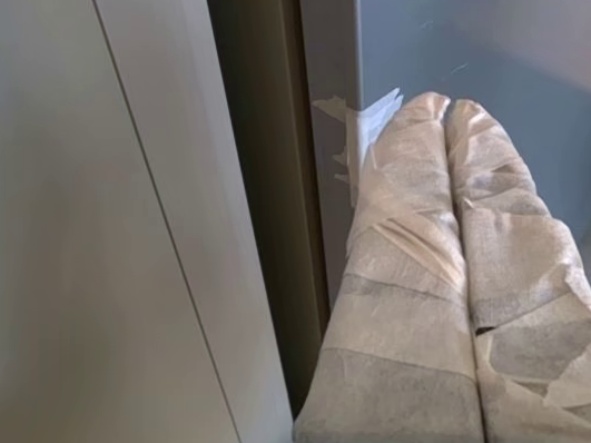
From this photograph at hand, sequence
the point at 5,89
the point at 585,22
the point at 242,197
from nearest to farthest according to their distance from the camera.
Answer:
the point at 5,89 → the point at 242,197 → the point at 585,22

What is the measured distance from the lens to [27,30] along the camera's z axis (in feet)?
1.16

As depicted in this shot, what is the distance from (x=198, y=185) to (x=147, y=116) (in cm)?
7.8

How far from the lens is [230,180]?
20.79 inches

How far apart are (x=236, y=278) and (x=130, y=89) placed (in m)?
0.22

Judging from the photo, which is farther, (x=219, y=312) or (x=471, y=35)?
(x=219, y=312)

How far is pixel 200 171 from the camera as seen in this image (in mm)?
499

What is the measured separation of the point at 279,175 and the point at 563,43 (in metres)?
0.30

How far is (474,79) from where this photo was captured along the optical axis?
54.4 centimetres

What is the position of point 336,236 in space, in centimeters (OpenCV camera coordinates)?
(3.1, 1.0, 57.7)

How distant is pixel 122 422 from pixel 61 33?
323 millimetres

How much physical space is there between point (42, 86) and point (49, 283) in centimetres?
12.8

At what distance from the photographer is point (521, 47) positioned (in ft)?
1.91

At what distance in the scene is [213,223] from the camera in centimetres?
53.6

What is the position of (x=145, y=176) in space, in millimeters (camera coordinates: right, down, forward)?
(-92, -29, 463)

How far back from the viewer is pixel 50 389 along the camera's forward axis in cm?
50.0

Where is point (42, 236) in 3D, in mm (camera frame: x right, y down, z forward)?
(-139, 7, 428)

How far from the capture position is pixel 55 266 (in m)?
0.45

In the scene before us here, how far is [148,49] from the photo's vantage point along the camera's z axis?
41.2 centimetres

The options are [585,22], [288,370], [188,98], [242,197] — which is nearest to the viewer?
[188,98]

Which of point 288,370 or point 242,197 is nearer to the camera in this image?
point 242,197

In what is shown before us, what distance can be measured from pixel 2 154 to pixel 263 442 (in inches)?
19.99
